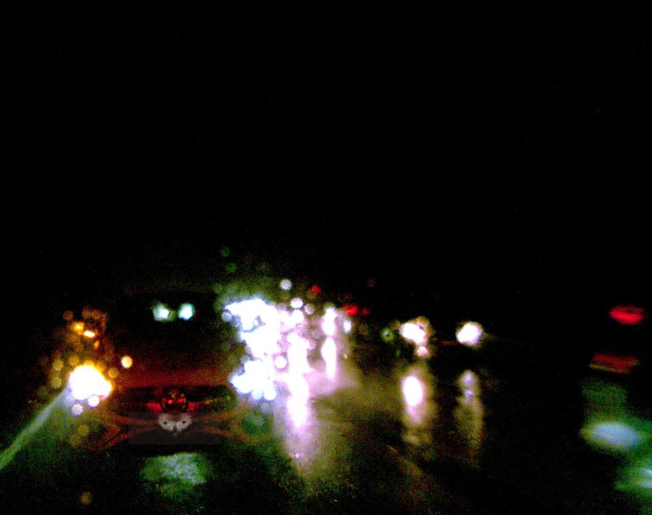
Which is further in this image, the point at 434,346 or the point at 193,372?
the point at 434,346

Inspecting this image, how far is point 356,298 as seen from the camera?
229 ft

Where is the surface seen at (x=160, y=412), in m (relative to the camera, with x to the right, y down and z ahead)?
(-1.27, 1.22, 3.46)

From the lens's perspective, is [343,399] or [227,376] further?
[343,399]

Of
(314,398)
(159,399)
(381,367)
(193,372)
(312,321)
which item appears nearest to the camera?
(159,399)

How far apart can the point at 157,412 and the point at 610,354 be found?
3044 millimetres

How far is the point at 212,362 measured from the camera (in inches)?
167

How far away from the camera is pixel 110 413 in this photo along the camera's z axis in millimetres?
3328

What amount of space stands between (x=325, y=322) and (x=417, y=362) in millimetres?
9220

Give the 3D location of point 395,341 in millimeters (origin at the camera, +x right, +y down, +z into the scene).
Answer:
(1658, 2065, 12228)

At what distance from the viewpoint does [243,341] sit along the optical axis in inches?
177

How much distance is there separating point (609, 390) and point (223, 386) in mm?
2557

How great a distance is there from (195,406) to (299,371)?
4756 millimetres

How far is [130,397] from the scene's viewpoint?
342 centimetres

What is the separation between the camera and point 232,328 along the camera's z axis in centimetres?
524

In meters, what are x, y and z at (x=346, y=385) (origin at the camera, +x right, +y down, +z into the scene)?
(0.34, 2.07, 7.76)

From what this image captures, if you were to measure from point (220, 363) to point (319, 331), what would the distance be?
55.2ft

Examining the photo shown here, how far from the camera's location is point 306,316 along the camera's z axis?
2102 cm

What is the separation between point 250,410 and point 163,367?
87 cm

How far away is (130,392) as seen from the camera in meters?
3.49

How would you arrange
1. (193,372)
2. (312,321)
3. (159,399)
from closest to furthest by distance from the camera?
(159,399)
(193,372)
(312,321)

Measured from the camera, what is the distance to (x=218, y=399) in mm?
3645
